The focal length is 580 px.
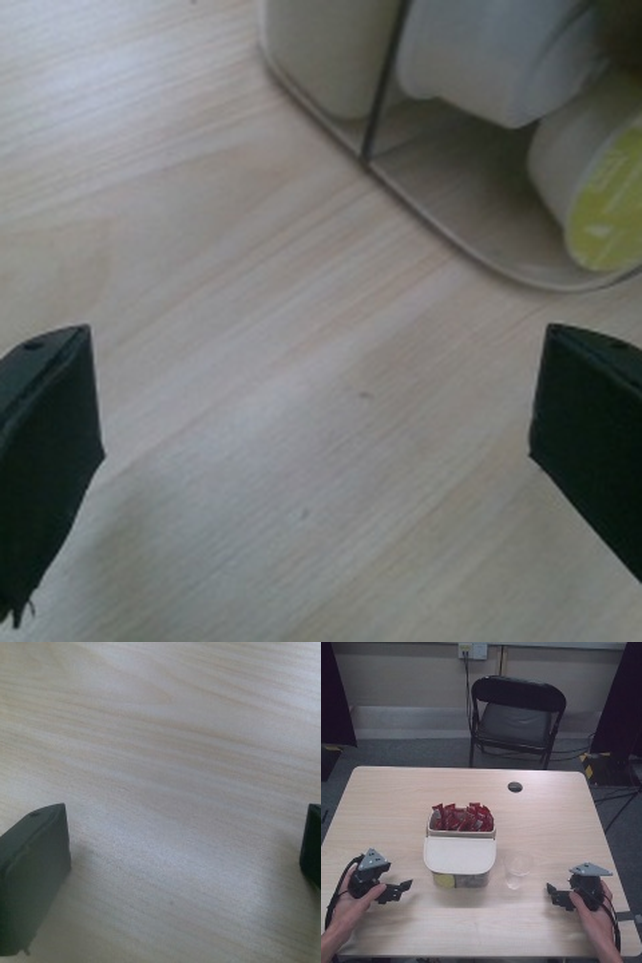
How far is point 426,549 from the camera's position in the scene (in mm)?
125

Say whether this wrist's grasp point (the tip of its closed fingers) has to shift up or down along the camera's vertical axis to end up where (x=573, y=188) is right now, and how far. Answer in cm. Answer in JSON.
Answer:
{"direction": "up", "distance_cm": 3.9}

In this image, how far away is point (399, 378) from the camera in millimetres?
145

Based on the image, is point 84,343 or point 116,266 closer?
point 84,343

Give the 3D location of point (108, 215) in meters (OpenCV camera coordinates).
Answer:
(-0.059, -0.029, 0.155)

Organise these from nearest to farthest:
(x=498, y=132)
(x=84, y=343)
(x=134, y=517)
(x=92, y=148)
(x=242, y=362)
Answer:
1. (x=84, y=343)
2. (x=134, y=517)
3. (x=242, y=362)
4. (x=92, y=148)
5. (x=498, y=132)

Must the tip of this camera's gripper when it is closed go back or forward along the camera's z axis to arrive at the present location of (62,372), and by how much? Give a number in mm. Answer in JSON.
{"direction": "back", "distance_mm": 35}

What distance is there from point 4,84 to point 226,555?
0.159 meters

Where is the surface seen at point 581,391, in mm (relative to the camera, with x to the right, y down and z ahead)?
(37, 10, 88)

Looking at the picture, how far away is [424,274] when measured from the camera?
0.533 feet

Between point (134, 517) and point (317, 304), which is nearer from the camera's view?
point (134, 517)

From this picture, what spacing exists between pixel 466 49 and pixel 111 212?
9.8cm

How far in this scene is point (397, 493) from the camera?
0.130 m

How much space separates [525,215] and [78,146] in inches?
5.22

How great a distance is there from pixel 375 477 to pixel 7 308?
98 millimetres

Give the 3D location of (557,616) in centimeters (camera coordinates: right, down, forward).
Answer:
(4.8, 6.0, 12.3)

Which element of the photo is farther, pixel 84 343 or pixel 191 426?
pixel 191 426

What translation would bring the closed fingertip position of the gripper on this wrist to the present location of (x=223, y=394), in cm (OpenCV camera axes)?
(-2.0, 1.0, 2.1)

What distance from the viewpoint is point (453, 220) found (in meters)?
0.168

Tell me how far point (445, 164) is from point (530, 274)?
43mm

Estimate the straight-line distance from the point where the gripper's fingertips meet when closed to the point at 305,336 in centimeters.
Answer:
3.3

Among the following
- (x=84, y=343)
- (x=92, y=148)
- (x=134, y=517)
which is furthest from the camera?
(x=92, y=148)

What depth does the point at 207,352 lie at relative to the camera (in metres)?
0.140

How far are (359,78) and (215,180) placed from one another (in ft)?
0.160

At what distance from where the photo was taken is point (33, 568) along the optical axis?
7.0 cm

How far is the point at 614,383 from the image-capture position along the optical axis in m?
0.081

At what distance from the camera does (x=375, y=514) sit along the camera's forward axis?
12.7 cm
